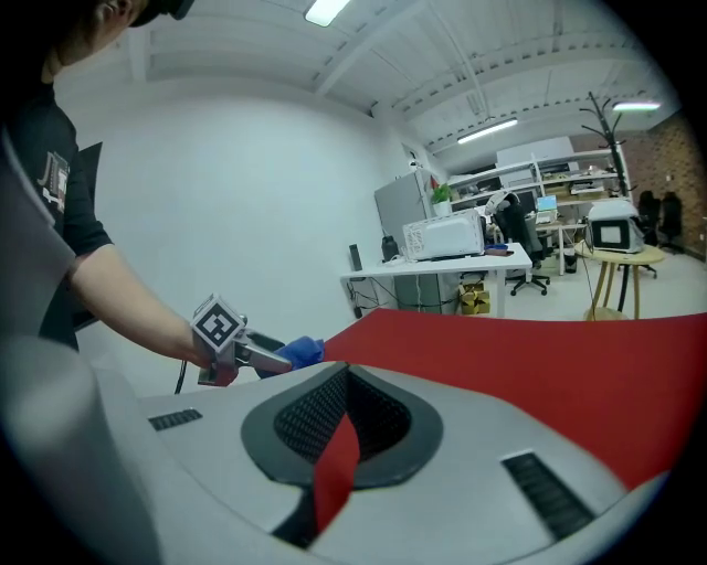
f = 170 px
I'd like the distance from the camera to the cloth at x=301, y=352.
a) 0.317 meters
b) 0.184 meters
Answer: a) 0.317 meters
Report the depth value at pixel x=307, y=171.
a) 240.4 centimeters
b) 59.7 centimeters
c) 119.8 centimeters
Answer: c) 119.8 centimeters
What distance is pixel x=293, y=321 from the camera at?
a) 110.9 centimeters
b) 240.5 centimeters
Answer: a) 110.9 centimeters
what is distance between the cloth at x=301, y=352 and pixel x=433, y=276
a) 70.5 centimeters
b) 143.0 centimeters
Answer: b) 143.0 centimeters
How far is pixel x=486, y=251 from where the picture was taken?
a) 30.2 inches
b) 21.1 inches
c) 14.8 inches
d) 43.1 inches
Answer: a) 30.2 inches
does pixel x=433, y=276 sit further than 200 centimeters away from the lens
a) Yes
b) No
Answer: b) No
